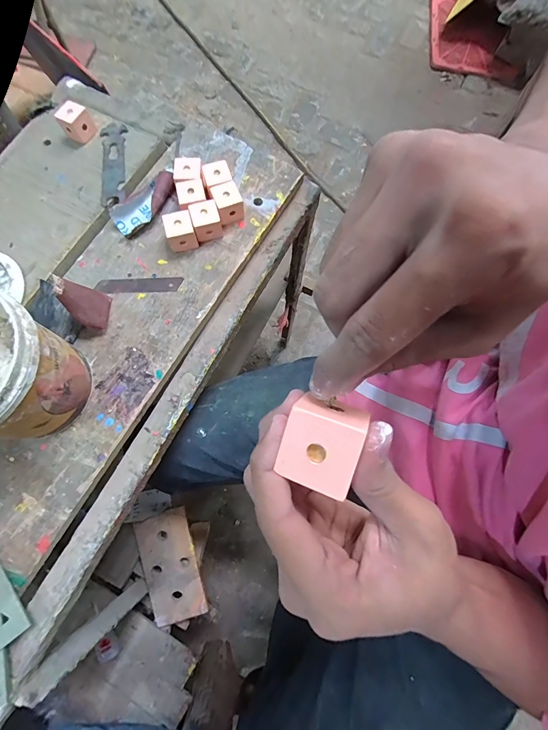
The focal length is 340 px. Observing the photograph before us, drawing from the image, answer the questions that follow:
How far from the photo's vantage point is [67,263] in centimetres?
41.2

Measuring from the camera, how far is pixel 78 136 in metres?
0.45

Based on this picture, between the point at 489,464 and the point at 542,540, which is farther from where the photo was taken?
the point at 489,464

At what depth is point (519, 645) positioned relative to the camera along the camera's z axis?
21.7 cm

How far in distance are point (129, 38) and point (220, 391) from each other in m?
1.82

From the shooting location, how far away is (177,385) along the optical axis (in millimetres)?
394

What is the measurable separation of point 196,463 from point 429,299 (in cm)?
38.5

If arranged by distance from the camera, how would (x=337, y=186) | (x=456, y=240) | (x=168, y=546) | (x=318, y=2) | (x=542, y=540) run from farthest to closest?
(x=318, y=2) → (x=337, y=186) → (x=168, y=546) → (x=542, y=540) → (x=456, y=240)

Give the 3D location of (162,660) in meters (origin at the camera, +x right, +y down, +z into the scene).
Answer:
(-0.192, 0.508, 0.588)

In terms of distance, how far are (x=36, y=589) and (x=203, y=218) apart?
42.0cm

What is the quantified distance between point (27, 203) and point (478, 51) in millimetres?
1983

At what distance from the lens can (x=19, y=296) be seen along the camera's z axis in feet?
1.28

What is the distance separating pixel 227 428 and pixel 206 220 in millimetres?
244

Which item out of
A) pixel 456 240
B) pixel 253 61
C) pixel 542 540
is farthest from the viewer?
pixel 253 61

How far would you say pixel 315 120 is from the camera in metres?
1.35

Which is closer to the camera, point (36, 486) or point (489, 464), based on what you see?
point (489, 464)

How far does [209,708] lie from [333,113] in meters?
1.79

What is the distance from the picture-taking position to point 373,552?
147mm

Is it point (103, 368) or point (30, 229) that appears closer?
point (103, 368)

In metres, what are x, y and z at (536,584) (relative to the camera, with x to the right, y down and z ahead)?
(0.220, 0.184, 0.286)

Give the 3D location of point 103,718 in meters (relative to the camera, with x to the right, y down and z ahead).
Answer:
(-0.278, 0.576, 0.558)

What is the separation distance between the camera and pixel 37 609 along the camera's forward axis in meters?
0.33

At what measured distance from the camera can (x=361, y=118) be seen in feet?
4.36
